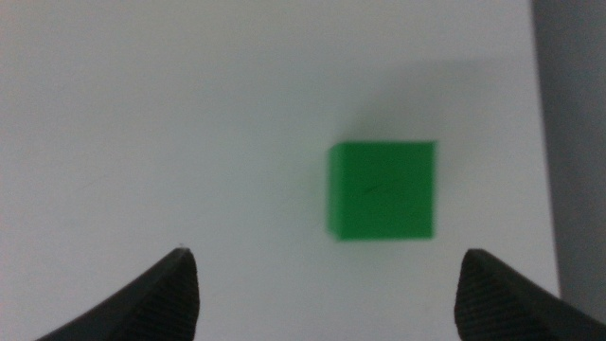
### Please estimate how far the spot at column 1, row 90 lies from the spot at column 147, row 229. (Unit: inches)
4.7 in or so.

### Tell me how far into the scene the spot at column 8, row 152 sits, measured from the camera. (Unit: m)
Its depth is about 0.252 m.

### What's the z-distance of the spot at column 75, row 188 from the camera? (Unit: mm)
About 254 mm.

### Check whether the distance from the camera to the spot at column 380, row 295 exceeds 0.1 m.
yep

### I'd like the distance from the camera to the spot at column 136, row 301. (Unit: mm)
I'd estimate 86 mm.

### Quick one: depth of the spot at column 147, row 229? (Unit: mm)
257 mm from the camera.

